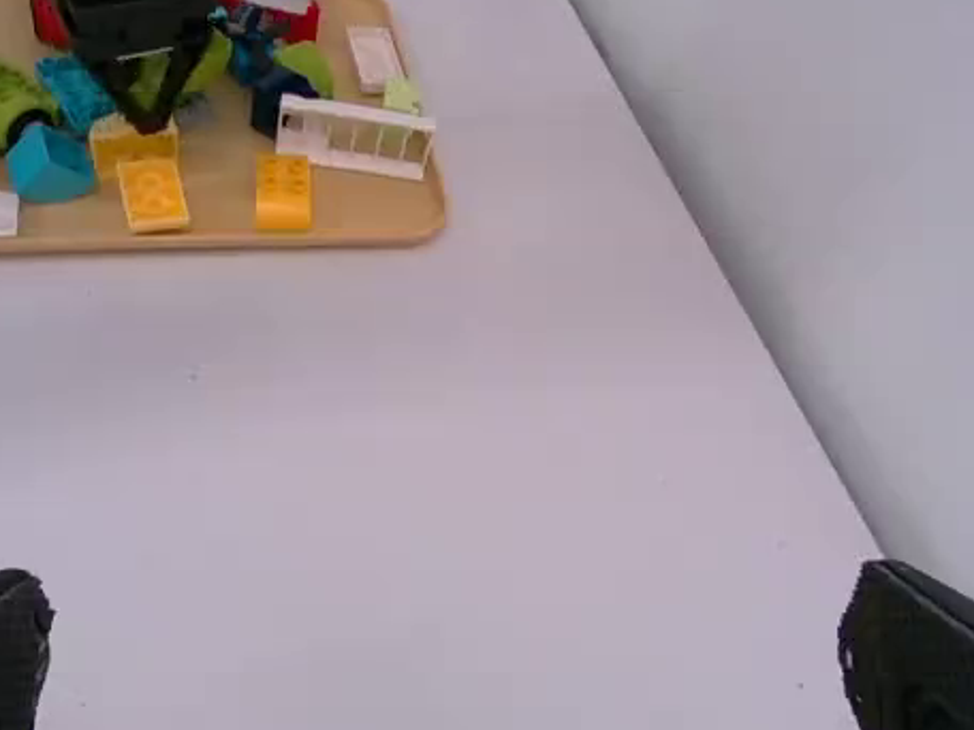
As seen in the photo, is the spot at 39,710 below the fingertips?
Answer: Yes.
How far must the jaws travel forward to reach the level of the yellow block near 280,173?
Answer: Around 41.0 cm to go.
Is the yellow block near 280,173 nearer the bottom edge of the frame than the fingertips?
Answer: No.
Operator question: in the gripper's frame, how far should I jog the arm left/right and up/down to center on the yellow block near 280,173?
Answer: Shift 10.1 cm to the left and 7.3 cm down.
